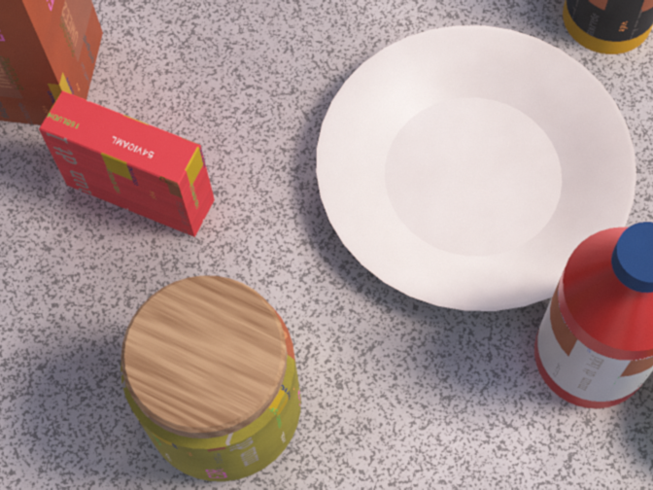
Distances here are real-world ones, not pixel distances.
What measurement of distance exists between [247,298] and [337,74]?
0.711 feet

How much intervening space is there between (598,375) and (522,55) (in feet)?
0.726

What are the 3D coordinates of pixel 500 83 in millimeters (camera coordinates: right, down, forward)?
(107, -100, 743)

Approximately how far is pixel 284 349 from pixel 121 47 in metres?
0.278

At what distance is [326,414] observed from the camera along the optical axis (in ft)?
2.208

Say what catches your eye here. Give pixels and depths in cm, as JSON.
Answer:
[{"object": "box", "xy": [128, 162], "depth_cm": 65.6}, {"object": "bottle", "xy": [614, 314], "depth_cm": 56.7}, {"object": "plate", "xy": [473, 165], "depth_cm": 72.7}, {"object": "jar", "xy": [212, 377], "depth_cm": 57.8}]

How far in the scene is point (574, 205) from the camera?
71.0 cm

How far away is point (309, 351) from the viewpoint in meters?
0.688

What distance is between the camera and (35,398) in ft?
2.234

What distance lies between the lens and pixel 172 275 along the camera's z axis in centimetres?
70.8

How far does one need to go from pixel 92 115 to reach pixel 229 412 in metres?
0.197

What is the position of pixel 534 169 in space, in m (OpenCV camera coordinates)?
(0.125, -0.045, 0.725)

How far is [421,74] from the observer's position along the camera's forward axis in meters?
0.743

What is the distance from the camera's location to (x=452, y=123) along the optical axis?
738 mm

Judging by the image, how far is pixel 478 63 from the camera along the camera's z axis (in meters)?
0.744
